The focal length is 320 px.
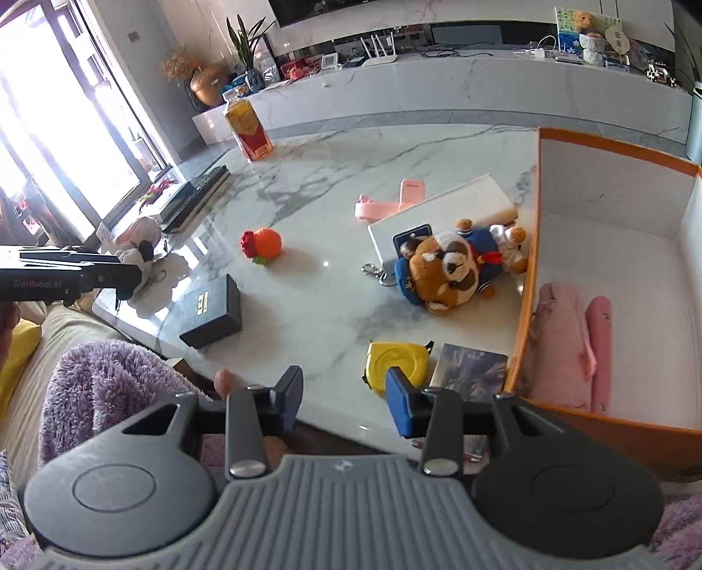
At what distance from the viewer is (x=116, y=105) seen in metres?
2.161

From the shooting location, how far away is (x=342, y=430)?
272 millimetres

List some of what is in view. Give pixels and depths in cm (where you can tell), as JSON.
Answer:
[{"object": "pink pouch", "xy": [562, 342], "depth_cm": 17.0}, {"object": "orange box", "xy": [530, 281]}, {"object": "white box", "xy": [439, 215], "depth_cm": 33.4}, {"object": "purple sleeve", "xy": [101, 377]}, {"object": "yellow tape measure", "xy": [397, 362]}, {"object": "small picture pack", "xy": [470, 368], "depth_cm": 24.8}]

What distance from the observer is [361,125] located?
1804 mm

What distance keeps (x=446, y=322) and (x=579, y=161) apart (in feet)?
0.806

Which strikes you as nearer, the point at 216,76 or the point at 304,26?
the point at 304,26

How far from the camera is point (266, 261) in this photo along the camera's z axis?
453mm

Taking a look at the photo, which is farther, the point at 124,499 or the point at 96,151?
the point at 96,151

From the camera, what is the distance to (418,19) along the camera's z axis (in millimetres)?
1407

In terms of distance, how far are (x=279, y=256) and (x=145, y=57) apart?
320.9 cm

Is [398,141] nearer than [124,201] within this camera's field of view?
Yes

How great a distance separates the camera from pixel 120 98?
213.3 centimetres

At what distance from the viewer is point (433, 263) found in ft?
0.939

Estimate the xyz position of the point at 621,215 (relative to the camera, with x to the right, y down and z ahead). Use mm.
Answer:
(342, -98, 291)

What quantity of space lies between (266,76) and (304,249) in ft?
7.984

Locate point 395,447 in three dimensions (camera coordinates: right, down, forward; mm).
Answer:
(41, 128, 250)

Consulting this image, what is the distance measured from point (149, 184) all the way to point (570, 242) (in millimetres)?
3384

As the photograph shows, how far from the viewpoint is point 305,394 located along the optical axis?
0.995 feet
